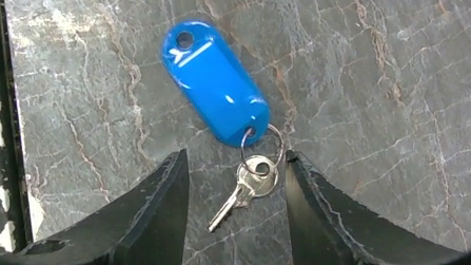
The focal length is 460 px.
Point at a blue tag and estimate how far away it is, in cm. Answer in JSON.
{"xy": [204, 68], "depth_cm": 15.5}
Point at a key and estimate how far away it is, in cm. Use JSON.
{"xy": [254, 187], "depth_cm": 16.5}
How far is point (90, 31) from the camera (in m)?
0.155
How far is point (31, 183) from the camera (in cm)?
14.5
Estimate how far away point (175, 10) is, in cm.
16.4
